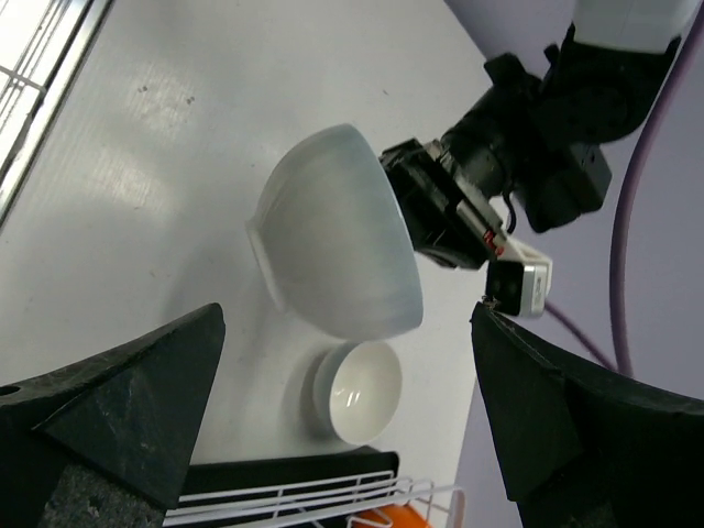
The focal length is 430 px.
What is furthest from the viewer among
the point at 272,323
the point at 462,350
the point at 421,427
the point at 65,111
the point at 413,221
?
the point at 462,350

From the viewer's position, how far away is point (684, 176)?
66.1cm

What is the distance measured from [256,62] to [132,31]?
0.396ft

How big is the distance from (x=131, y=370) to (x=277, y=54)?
0.45 meters

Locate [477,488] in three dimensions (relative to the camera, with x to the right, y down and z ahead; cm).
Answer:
(19.1, 37.1, 70.0)

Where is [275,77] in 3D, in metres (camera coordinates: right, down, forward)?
(-0.092, -0.198, 0.464)

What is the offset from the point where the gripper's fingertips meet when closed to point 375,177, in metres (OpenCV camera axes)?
(0.012, -0.054, 0.034)

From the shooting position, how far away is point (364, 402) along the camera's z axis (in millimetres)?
524

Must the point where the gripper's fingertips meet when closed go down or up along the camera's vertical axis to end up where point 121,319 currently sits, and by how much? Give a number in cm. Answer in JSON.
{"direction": "down", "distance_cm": 3.0}

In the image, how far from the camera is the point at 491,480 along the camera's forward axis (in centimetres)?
69.0

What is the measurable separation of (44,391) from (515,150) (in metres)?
0.31

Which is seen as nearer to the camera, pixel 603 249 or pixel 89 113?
pixel 89 113

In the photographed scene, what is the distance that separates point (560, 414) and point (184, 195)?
384 millimetres

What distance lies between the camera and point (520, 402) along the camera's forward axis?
102 mm

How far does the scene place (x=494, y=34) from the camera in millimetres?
779

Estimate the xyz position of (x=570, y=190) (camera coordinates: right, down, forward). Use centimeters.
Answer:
(15.8, -5.3, 32.4)

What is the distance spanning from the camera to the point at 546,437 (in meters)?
0.09

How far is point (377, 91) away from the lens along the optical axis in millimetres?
578

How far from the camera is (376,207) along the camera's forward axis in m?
0.18

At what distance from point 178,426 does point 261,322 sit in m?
0.35

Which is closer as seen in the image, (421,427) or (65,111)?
(65,111)

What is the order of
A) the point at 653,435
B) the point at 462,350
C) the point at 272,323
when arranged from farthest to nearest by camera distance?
the point at 462,350
the point at 272,323
the point at 653,435

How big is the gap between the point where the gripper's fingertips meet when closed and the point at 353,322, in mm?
52

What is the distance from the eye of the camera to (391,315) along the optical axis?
0.642ft

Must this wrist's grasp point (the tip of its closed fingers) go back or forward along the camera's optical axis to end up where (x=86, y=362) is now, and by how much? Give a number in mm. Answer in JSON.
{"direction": "back", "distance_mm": 55}

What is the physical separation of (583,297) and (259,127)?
1.854ft

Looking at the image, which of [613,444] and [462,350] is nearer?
[613,444]
